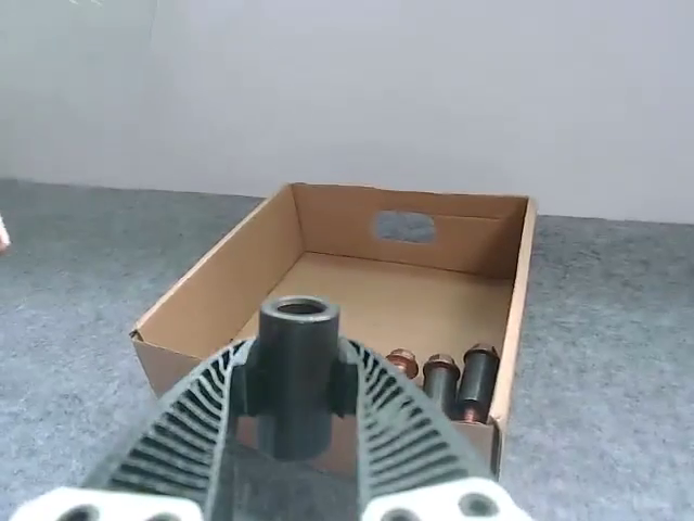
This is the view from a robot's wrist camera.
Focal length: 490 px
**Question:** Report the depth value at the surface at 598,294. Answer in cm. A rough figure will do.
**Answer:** Approximately 32 cm

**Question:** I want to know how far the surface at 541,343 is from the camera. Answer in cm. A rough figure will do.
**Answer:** Approximately 29 cm

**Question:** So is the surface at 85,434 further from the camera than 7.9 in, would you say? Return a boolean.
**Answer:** True

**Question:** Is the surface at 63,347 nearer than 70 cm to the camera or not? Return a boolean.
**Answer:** True

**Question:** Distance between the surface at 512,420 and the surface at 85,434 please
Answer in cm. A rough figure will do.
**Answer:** Approximately 24 cm

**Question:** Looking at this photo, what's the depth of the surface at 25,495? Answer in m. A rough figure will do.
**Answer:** Approximately 0.25 m

